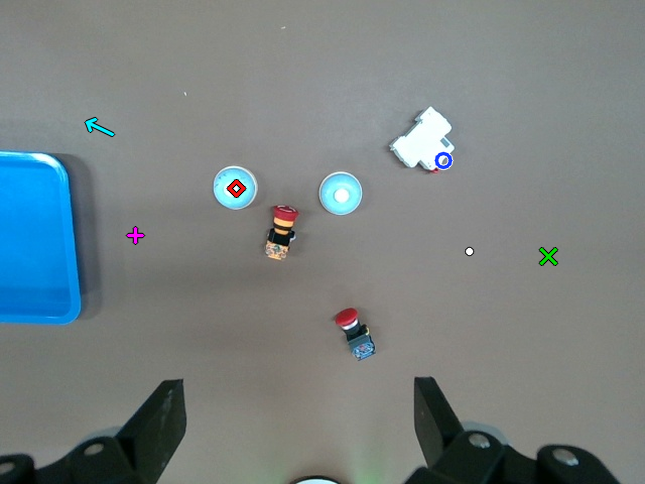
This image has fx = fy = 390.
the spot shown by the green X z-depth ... 61.5 centimetres
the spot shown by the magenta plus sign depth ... 60.7 centimetres
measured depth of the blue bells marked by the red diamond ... 55.0 centimetres
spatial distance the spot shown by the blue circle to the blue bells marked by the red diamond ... 30.8 centimetres
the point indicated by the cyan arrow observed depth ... 56.8 centimetres
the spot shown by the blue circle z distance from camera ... 58.2 centimetres
